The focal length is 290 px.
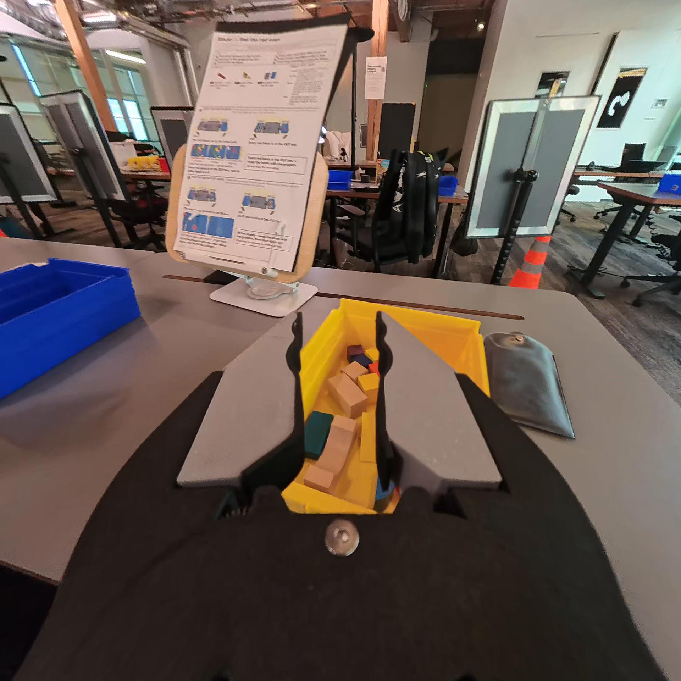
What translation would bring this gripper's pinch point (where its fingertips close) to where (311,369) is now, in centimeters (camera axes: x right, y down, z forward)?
(-3.8, 5.2, 22.3)

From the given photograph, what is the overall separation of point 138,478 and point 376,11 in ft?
17.993

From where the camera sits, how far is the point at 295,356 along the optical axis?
110 mm

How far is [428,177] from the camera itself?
156.5 cm

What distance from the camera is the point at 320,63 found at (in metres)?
0.502

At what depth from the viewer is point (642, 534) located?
28.4cm

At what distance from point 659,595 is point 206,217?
780mm

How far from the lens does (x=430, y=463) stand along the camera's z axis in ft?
0.216

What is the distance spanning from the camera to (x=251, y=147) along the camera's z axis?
0.531 metres

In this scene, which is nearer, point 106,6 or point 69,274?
point 69,274

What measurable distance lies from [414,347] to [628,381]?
56.9 centimetres

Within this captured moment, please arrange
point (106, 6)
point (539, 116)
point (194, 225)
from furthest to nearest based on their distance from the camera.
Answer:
point (106, 6) → point (539, 116) → point (194, 225)

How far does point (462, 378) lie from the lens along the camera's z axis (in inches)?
3.61

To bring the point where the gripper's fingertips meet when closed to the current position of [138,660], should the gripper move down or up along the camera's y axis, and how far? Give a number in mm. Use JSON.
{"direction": "down", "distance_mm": 56}

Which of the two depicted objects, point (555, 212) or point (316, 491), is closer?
point (316, 491)

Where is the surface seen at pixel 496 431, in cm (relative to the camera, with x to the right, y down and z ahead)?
(4.1, 2.4, 7.4)

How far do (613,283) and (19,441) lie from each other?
368.0cm

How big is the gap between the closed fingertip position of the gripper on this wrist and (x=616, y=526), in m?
0.372

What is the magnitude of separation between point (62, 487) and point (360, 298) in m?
0.582

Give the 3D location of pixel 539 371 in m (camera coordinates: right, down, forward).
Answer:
(0.322, 0.051, 0.462)

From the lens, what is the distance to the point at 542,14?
14.787 feet

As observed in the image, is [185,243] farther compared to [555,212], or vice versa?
[555,212]

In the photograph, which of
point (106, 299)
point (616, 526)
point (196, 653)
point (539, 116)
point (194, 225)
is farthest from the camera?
point (539, 116)

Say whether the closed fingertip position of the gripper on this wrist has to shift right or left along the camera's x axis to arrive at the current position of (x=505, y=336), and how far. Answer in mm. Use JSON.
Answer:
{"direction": "right", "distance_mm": 309}

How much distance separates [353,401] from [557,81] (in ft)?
24.226

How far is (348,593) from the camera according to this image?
43 millimetres

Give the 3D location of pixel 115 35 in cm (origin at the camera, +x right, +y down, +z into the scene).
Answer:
(-391.9, -531.4, 497.5)
